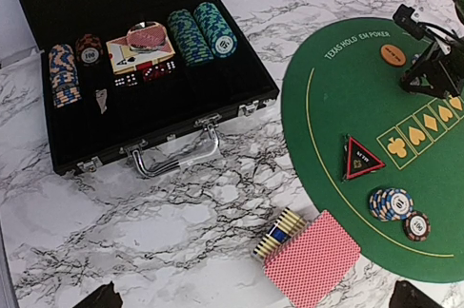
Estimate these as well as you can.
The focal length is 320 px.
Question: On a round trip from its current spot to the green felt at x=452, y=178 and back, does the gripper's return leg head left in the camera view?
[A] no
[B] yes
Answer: B

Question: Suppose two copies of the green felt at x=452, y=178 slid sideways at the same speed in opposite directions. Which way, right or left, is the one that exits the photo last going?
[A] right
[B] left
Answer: B

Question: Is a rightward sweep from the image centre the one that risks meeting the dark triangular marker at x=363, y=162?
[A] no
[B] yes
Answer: B

